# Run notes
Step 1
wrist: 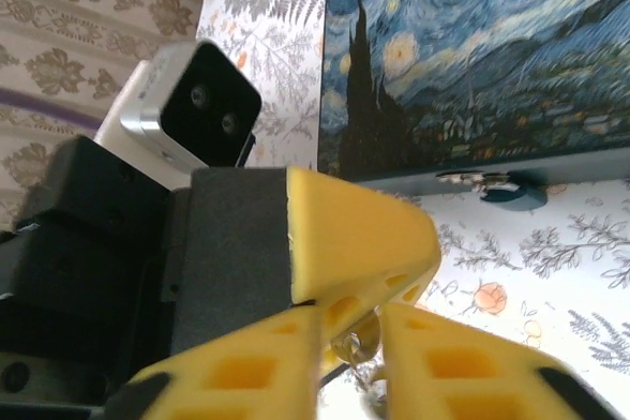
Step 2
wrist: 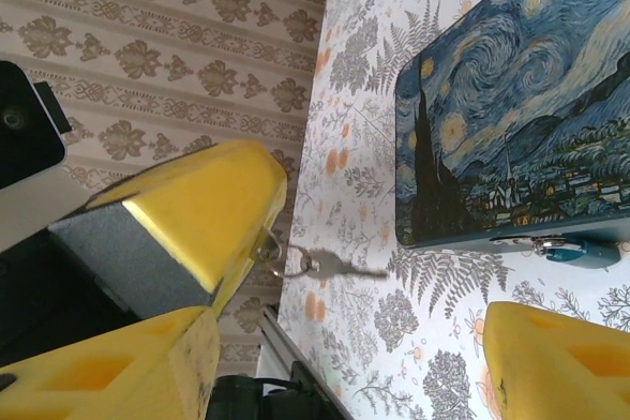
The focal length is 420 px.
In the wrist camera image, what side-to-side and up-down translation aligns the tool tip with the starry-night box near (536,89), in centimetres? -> Go 8.3cm right and 2.4cm up.
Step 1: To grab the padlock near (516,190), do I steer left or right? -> Right, no doubt.
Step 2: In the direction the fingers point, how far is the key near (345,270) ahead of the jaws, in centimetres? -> 33.0cm or so.
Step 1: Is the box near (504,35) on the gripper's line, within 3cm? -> nope
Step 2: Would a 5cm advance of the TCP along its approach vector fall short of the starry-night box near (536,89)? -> yep
